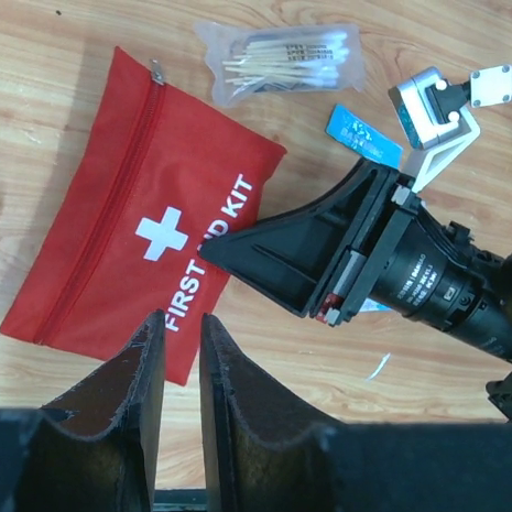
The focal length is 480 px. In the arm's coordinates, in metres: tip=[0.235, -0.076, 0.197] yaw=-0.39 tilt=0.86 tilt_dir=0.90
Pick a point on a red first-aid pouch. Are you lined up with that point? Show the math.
Red first-aid pouch: pixel (175, 170)
Where the gripper would land, going straight down: (105, 277)
Error right in the image ≈ 0.042 m
Error up in the image ≈ 0.066 m
Image right, in the arm's axes = (cos(yaw), sin(yaw)) = (cos(-0.39), sin(-0.39)) = (0.925, -0.380)
Image up, in the arm's axes = (-sin(yaw), cos(yaw)) = (0.380, 0.925)
Move = error right × image right + error up × image up = 0.042 × (0.925, -0.380) + 0.066 × (0.380, 0.925) = (0.064, 0.045) m
Goal = tip + move = (0.235, -0.076) + (0.064, 0.045) = (0.299, -0.031) m
Distance to move = √(0.064² + 0.045²) = 0.078 m
Lined up (within 0.02 m)? 0.078 ≥ 0.02, so no
